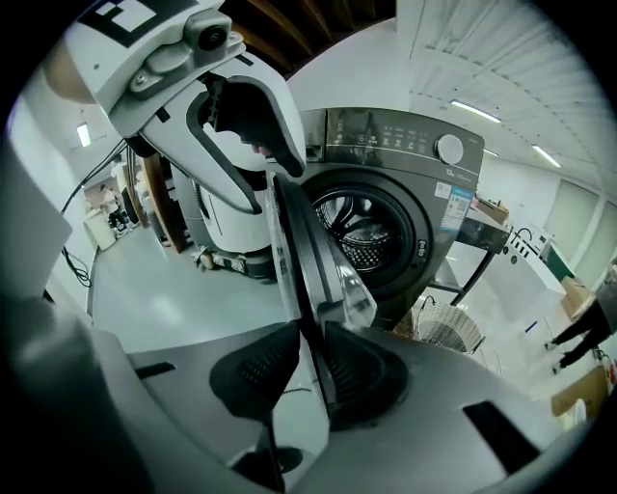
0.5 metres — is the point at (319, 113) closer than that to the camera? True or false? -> True
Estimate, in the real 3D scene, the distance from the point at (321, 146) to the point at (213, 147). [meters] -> 0.330
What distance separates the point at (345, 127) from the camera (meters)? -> 0.285
